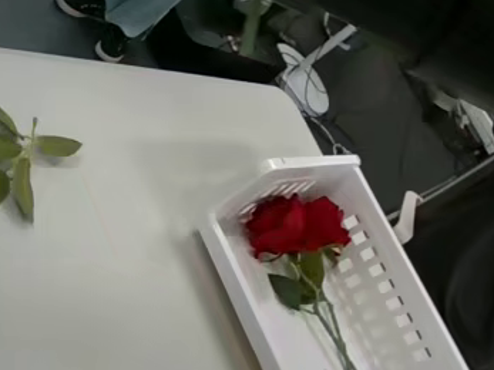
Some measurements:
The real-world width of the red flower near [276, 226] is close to 6.9 cm.
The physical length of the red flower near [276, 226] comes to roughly 11.8 cm.
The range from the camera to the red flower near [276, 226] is 66.1 cm.
